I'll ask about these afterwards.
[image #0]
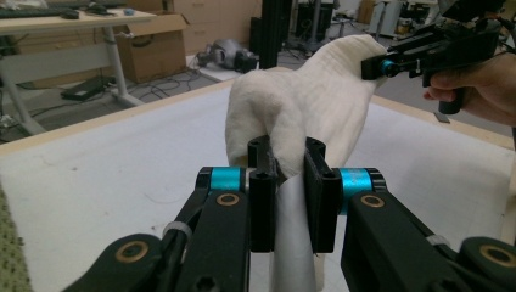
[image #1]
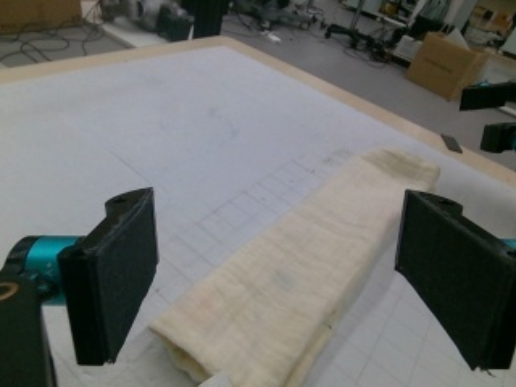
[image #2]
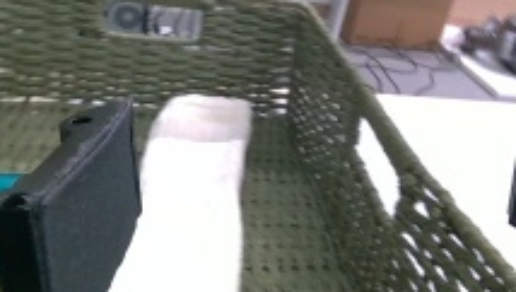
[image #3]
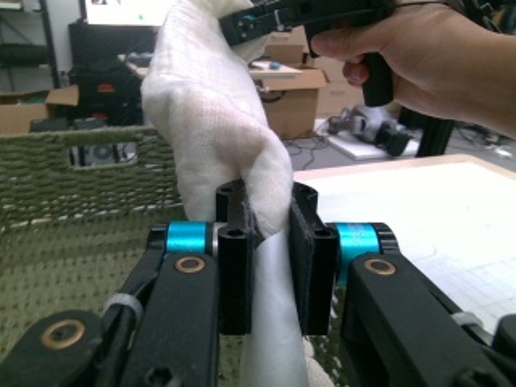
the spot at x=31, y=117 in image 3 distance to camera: 212.4 centimeters
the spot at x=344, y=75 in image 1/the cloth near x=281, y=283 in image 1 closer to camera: the cloth near x=281, y=283 in image 1
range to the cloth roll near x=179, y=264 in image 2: 31.7 centimeters
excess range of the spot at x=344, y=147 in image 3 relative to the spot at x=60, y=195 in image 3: 215.7 centimeters
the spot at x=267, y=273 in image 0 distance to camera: 22.8 centimeters
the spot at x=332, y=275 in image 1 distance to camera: 22.2 centimeters
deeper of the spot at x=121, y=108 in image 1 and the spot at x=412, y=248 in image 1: the spot at x=121, y=108 in image 1
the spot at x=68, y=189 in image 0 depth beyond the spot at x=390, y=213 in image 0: 23.9 centimeters
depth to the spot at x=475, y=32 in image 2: 264.5 centimeters
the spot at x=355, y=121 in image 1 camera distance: 46.3 centimeters
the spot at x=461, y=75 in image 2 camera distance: 244.4 centimeters
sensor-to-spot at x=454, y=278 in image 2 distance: 23.1 centimeters
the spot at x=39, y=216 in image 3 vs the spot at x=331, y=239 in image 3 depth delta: 32.7 centimeters
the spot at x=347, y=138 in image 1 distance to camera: 42.2 centimeters
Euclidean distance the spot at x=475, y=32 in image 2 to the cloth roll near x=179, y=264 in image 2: 269.3 centimeters
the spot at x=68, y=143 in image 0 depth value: 37.7 centimeters
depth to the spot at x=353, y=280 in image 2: 33.7 centimeters
